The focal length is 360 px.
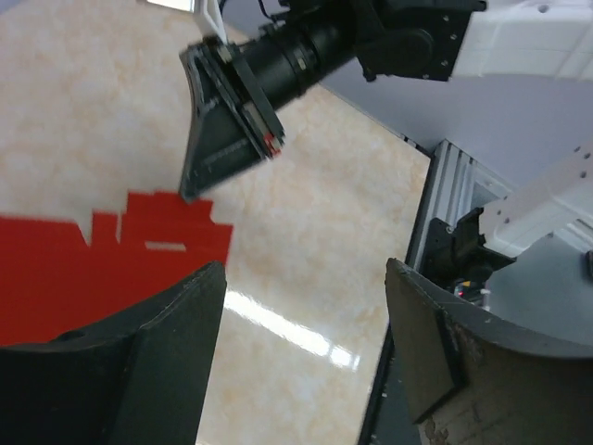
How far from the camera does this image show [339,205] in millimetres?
598

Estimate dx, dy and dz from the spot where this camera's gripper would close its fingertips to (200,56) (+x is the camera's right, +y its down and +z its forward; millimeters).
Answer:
(-73, -139, 109)

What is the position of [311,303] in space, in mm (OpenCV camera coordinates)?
(15, 113, 508)

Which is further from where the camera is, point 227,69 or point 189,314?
point 227,69

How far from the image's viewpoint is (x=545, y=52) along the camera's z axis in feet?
0.844

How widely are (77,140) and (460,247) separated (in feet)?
1.794

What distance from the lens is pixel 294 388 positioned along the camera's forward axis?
17.76 inches

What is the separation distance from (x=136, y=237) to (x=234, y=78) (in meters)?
0.156

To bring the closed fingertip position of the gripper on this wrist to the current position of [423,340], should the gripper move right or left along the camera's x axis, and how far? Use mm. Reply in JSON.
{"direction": "right", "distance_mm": 33}

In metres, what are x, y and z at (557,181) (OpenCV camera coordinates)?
(0.279, -0.046, 0.390)

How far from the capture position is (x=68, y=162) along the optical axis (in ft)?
1.493

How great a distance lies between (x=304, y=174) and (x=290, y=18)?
1.062 feet

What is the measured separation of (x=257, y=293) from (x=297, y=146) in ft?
0.863

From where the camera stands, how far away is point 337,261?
552mm

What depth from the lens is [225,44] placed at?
0.251m

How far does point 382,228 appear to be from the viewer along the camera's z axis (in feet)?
2.014

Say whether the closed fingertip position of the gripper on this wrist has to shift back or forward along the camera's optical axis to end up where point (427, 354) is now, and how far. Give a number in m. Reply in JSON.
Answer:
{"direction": "back", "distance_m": 0.052}

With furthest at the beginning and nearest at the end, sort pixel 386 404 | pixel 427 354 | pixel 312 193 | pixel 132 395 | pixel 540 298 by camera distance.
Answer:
1. pixel 540 298
2. pixel 312 193
3. pixel 386 404
4. pixel 427 354
5. pixel 132 395

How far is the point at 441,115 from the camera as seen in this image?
73.1 cm

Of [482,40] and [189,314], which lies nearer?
[189,314]

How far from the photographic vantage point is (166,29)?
0.606m

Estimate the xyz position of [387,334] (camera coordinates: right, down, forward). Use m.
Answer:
(0.128, 0.165, 0.535)

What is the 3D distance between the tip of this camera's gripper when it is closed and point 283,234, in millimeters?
386

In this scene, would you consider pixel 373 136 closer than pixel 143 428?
No

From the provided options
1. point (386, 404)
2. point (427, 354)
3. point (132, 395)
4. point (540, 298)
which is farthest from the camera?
point (540, 298)

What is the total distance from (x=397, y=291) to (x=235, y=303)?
14.47 inches

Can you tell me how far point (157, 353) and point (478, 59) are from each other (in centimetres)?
29.0
